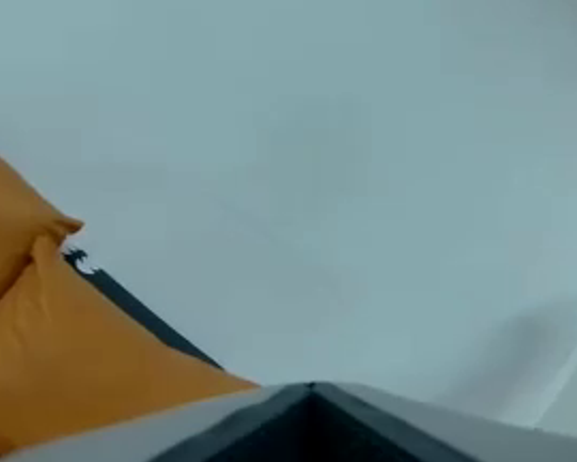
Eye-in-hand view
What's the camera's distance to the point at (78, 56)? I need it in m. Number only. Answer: 0.610
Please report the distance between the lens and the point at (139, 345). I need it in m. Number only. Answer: 0.462
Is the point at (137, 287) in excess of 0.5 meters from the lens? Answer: Yes
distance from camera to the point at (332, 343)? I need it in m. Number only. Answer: 0.669
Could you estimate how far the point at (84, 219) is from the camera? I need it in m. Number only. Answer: 0.619
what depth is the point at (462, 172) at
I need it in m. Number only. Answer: 0.680
